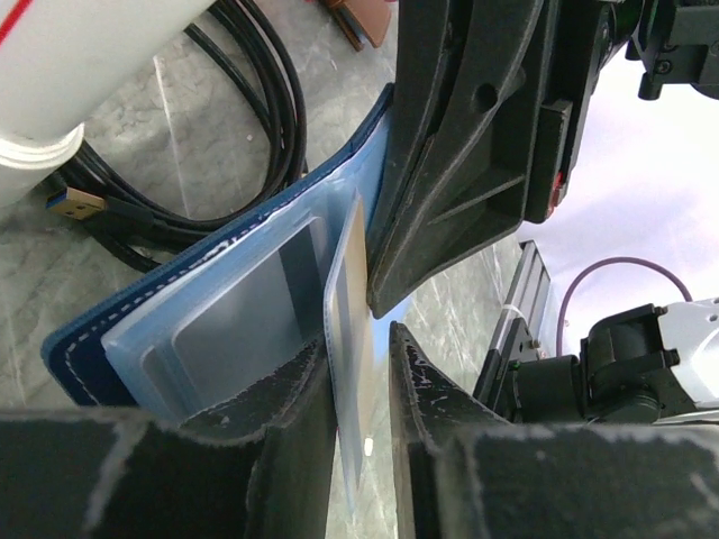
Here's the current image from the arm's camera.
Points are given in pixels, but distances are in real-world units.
What's the length of the vector from pixel column 170, row 107 to pixel column 284, row 263?
roughly 12.5 centimeters
Given 20 centimeters, is pixel column 38, row 102 nearer the camera than that?
yes
What's the distance to the card holder seen at column 226, row 319 from the camera position?
roughly 13.3 centimeters
Check: pixel column 363, row 258 nearer than 33 centimeters to camera?
yes
Need the closer of pixel column 284, row 263 and pixel column 108, row 67 to the camera.
pixel column 108, row 67
